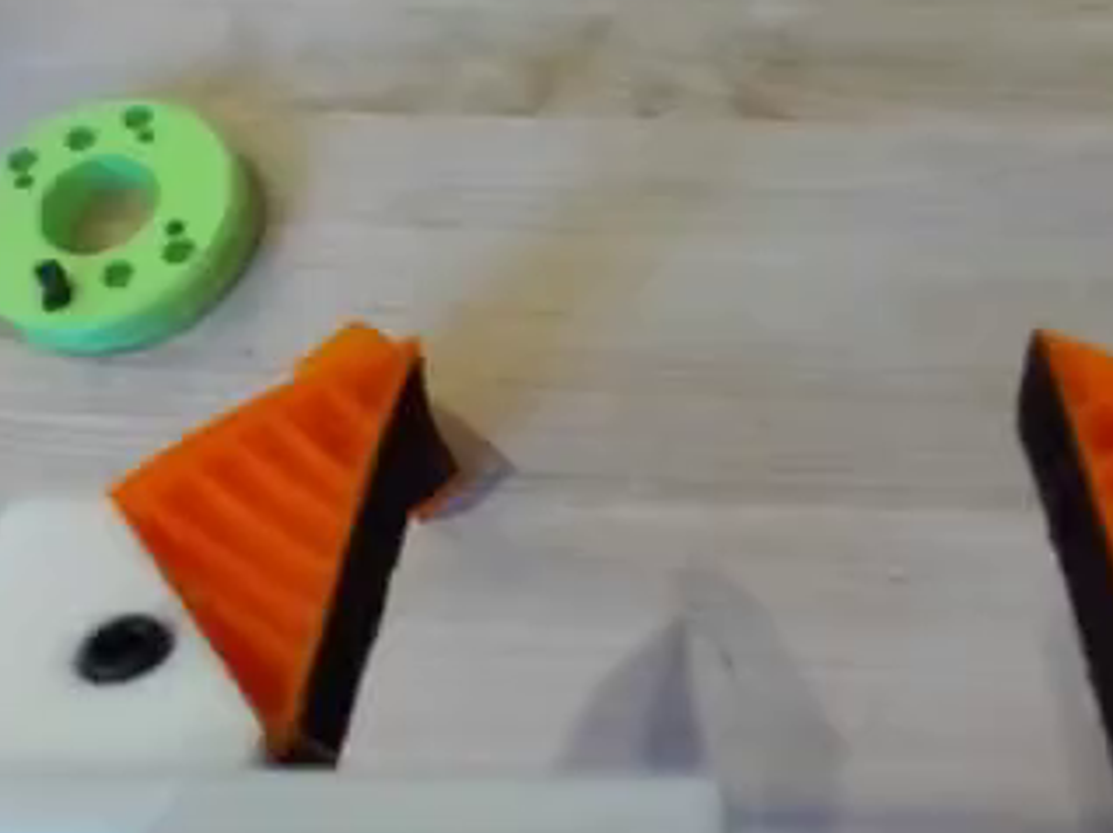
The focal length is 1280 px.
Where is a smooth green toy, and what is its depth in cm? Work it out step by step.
Position in the image: (99, 299)
Opposite edges: (16, 323), (209, 130)
Size in pixels = √((209 - 16)² + (323 - 130)²) = 273 px
Actual size ≈ 8.4 cm
Depth = focal length × actual size / size in pixels = 1280 × 8.4 / 273 = 39.4 cm
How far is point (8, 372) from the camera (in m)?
0.401
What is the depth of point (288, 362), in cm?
39.9
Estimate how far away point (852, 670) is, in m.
0.348
